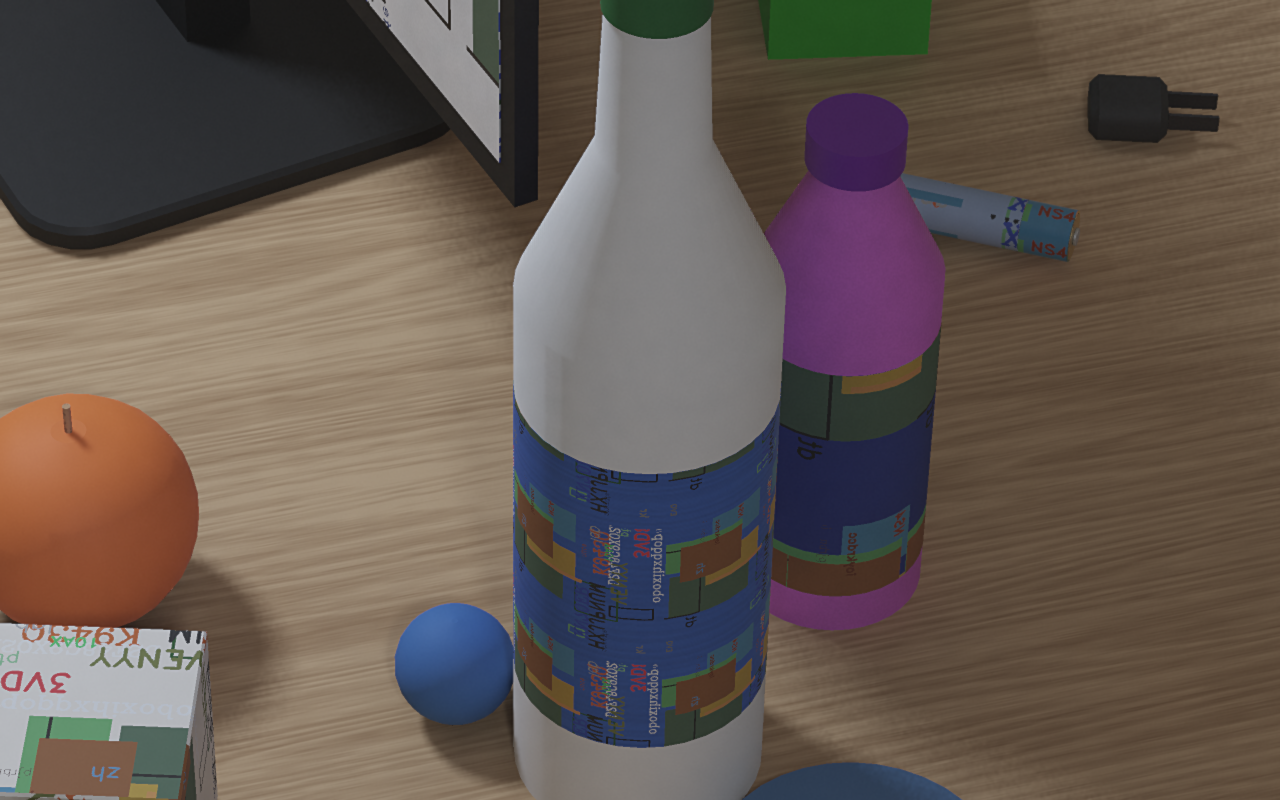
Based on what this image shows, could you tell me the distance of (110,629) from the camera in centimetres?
130.5

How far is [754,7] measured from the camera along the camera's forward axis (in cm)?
165.2

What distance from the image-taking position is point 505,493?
4.776 feet

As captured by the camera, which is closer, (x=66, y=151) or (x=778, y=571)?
(x=778, y=571)

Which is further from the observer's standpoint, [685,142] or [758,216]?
[758,216]

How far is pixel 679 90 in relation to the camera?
46.64 inches

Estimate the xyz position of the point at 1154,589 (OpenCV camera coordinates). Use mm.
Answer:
(164, 60, 1428)

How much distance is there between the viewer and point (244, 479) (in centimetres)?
145.8

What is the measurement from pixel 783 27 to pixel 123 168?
0.804 feet

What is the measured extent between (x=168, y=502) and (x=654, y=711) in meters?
0.173

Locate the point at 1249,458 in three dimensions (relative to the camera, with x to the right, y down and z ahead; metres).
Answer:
(0.201, 0.019, 1.475)

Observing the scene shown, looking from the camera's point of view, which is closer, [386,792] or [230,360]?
[386,792]

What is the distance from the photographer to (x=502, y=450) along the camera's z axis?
1.471 m

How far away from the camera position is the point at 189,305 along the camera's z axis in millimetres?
1522

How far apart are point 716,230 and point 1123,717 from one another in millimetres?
259

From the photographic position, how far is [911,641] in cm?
140.9

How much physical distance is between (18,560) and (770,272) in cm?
27.0
